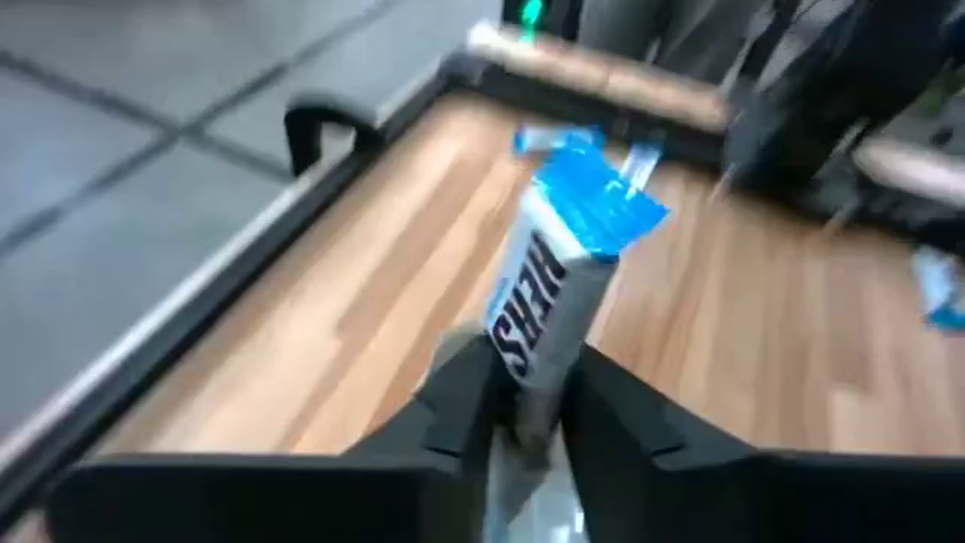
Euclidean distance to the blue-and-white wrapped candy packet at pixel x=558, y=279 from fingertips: 3.8 centimeters
